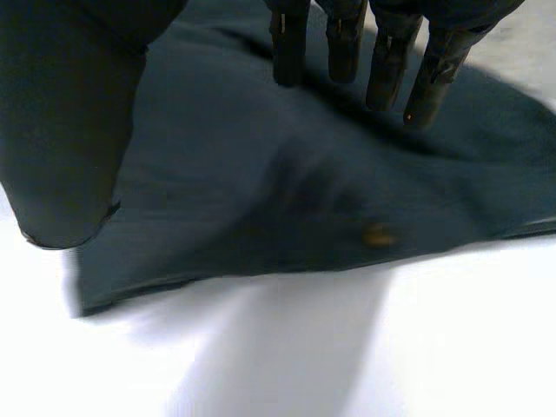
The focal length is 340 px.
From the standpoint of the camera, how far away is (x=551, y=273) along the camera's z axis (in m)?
0.227

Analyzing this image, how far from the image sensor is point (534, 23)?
55.7 centimetres
